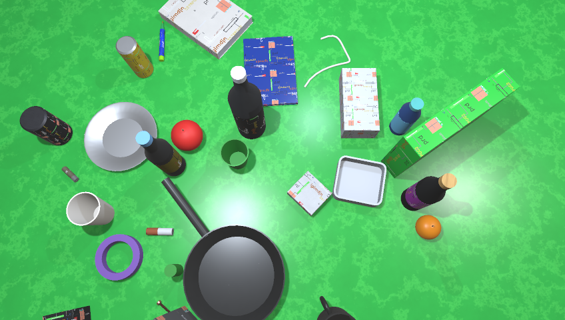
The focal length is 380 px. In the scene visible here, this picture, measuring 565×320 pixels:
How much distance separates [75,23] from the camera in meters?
1.13

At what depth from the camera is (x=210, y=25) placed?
108.5 cm

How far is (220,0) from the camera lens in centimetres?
110.7

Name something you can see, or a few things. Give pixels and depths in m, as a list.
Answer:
- marker (162, 43): 1.093 m
- plate (118, 136): 1.031 m
- book (272, 69): 1.070 m
- pan (230, 269): 0.937 m

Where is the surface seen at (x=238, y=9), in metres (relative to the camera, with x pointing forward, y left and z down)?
(1.098, 0.128, -0.435)

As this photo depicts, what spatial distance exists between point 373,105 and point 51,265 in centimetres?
90.3

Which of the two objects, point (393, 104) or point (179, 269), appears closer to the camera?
point (179, 269)

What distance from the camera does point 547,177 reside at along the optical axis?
0.99m

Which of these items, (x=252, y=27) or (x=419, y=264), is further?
(x=252, y=27)

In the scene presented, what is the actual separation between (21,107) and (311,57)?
82.2cm

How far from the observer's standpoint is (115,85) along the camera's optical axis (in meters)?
1.07

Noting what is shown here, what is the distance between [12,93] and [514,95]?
140.1 centimetres

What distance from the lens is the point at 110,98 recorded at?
3.493 feet

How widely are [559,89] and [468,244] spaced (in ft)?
1.70

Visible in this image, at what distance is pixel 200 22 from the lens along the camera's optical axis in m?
1.09

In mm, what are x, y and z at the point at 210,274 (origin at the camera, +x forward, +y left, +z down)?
(935, 177, 280)

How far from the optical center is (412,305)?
914mm

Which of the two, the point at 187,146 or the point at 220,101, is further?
the point at 220,101
